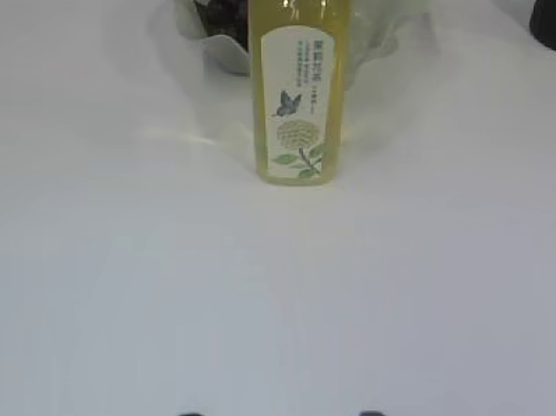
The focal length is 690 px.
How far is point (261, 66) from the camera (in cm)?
42.7
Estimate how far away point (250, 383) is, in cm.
39.7
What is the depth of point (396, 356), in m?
0.41
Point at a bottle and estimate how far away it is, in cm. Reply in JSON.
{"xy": [298, 3], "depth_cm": 39.4}
